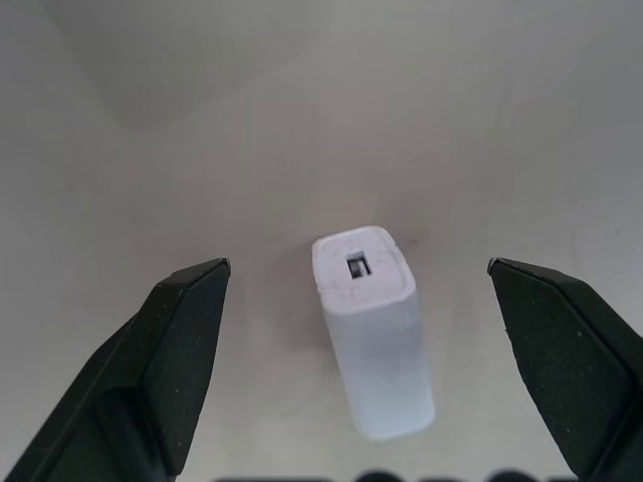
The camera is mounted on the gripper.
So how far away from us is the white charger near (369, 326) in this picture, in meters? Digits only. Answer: 0.09
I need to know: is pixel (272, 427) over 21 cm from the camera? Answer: no
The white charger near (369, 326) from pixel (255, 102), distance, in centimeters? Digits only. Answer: 6
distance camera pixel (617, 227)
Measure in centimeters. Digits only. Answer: 12
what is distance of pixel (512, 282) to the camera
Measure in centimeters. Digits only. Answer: 9
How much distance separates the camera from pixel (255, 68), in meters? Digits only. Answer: 0.09
